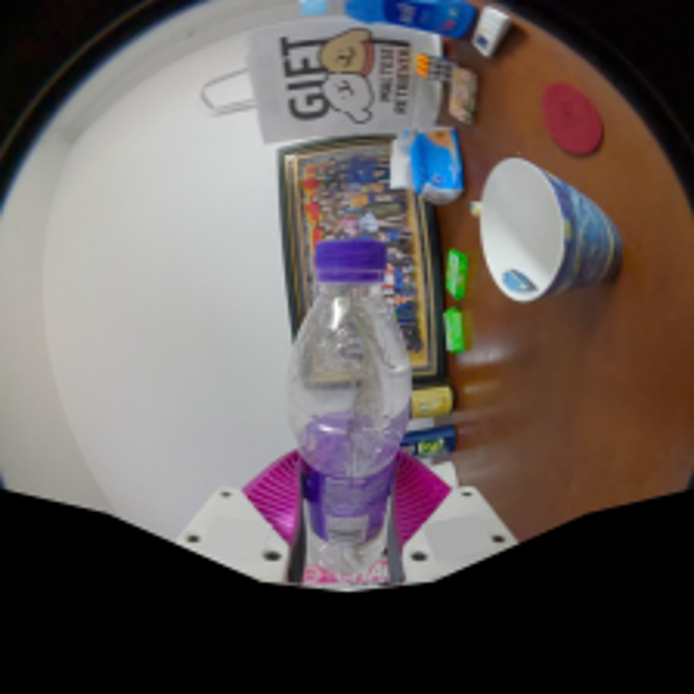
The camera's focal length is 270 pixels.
Operator: What is the distance between the camera and the point at (125, 311) (centimetres)? Round it.
Robot: 66 cm
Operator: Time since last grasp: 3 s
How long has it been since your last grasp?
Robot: 3 seconds
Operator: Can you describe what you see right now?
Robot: I see a clear plastic bottle held in my gripper, with a brown table beyond it holding a paper cup, a framed group photo, a gift bag and various small items against a white wall.
Operator: Tell me: the spot at (416, 261) or the spot at (549, 252), which is nearer the camera?
Robot: the spot at (549, 252)
Operator: how far is the white paper cup at (546, 233) from the point at (125, 311) in real life
Report lengths in centimetres. Round it.
Robot: 104 cm
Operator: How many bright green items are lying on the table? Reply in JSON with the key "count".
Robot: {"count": 2}
Operator: Camera-to-white paper cup at (546, 233) range (centimetres)? Round it.
Robot: 15 cm
